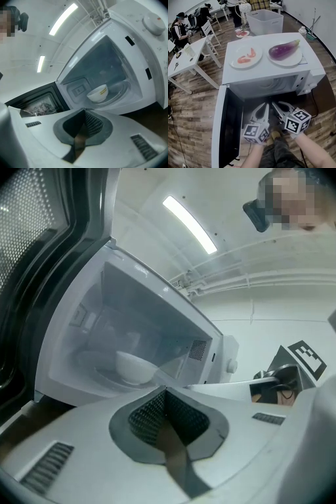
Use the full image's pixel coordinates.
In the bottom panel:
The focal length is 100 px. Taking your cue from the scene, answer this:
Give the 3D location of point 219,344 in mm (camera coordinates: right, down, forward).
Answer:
(148, 23, 263)

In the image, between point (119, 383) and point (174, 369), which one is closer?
point (119, 383)

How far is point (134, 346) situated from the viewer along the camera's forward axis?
41.3 centimetres

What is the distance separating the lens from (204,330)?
22.6cm

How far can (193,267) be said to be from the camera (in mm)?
2244

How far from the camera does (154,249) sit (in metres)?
2.286

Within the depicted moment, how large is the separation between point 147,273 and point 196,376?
0.248 metres

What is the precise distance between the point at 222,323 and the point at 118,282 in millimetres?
2385

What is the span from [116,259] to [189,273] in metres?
3.091

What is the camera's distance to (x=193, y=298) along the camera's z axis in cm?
320.9

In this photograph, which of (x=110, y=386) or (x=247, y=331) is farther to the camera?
(x=247, y=331)

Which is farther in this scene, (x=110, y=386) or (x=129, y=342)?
(x=129, y=342)

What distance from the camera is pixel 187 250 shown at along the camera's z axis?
6.699 ft

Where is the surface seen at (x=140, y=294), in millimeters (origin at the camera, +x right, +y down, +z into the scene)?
(-52, -77, 175)

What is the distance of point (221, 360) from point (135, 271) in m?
0.277

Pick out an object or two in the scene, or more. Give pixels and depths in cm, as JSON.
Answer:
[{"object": "white bowl", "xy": [134, 366], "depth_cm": 16.3}]

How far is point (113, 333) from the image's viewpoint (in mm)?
360

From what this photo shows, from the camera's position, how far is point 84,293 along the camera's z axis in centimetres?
11.0
